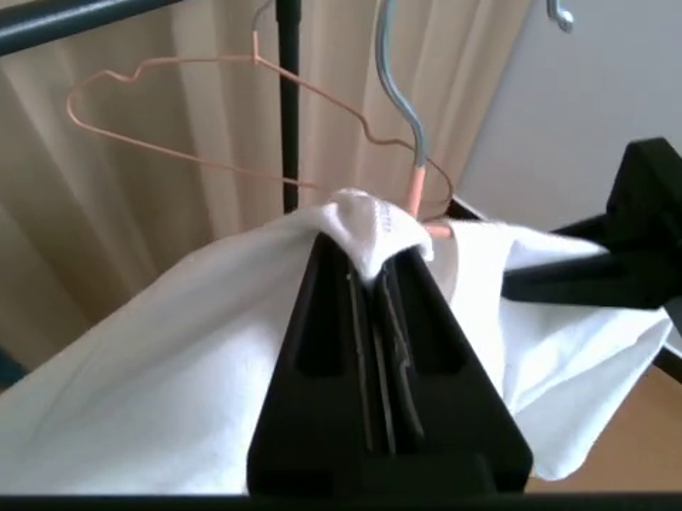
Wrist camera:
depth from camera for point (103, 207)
~25.6 inches
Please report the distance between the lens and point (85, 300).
~29.7 inches
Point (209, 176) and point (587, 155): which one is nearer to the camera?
Point (209, 176)
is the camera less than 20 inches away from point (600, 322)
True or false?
True
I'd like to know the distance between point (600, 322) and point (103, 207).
~24.9 inches
